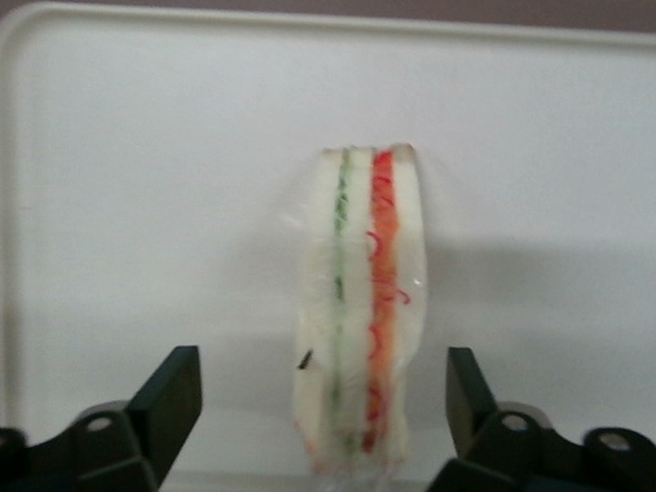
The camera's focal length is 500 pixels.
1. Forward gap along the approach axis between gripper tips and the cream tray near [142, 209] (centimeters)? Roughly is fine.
The cream tray near [142, 209]: 11 centimeters.
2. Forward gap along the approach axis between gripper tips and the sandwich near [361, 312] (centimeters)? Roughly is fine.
The sandwich near [361, 312]: 5 centimeters.
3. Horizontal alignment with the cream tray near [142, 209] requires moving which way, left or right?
My answer: left.
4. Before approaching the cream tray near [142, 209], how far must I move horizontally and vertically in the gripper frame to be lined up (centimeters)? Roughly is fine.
It's 10 centimeters to the left and 3 centimeters up.
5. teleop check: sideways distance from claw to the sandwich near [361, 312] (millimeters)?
Around 11 millimeters to the right.
